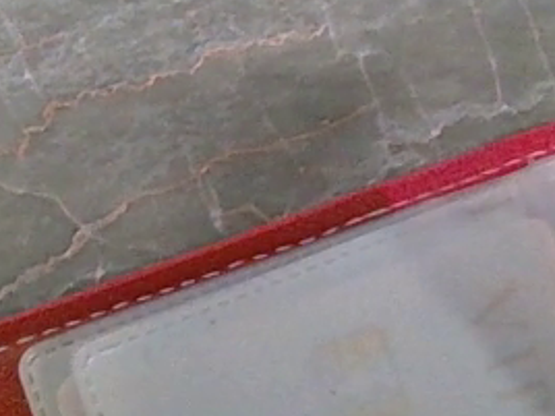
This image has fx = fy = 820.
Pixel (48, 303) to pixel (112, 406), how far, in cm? 1.6
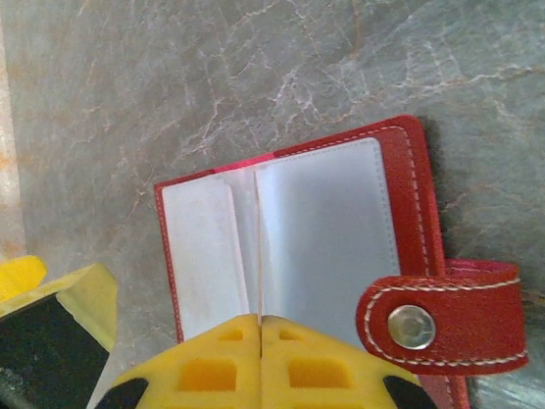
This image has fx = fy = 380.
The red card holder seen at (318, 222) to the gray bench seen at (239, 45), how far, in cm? 8.5
